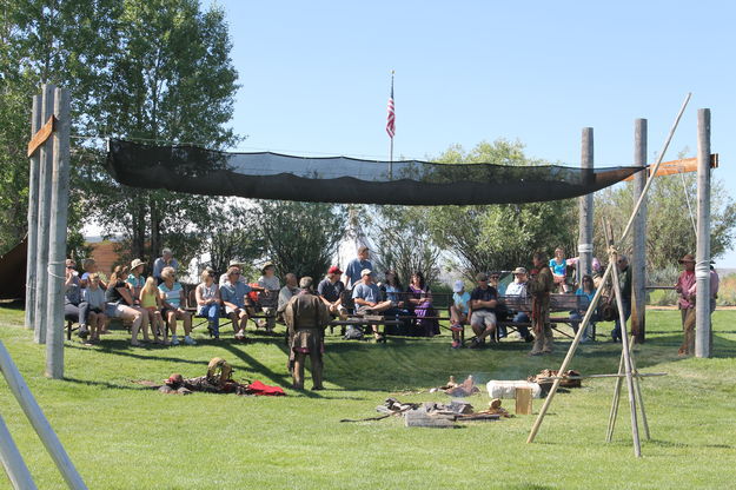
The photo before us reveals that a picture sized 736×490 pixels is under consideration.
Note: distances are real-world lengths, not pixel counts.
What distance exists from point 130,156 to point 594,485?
25.0ft

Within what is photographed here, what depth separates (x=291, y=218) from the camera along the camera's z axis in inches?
1149

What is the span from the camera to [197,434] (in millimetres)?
7891

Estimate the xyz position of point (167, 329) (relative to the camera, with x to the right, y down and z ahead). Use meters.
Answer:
(-3.10, 1.31, 13.82)

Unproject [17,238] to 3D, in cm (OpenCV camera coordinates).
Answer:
(-1100, -20, 2794)

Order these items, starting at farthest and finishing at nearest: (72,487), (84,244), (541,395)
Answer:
(84,244) → (541,395) → (72,487)

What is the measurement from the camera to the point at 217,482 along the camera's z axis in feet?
19.1

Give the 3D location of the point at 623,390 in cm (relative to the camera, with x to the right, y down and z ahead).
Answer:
(325, 185, 1135)

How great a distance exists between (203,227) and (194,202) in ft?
3.08

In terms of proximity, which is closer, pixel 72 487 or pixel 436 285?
pixel 72 487

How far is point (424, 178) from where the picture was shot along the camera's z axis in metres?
12.1

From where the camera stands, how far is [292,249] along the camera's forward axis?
28.9 m

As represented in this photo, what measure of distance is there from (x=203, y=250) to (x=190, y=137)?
3959 millimetres

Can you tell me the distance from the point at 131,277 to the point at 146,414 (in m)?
5.65

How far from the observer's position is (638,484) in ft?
19.9

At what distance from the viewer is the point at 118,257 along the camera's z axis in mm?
32844

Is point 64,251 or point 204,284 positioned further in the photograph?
point 204,284

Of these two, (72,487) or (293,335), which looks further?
(293,335)

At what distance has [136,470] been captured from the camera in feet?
20.1

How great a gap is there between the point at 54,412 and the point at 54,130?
154 inches

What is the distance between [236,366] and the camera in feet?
40.4

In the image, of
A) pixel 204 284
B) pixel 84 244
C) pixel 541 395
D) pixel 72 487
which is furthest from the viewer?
pixel 84 244

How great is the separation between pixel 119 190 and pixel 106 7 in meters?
6.22
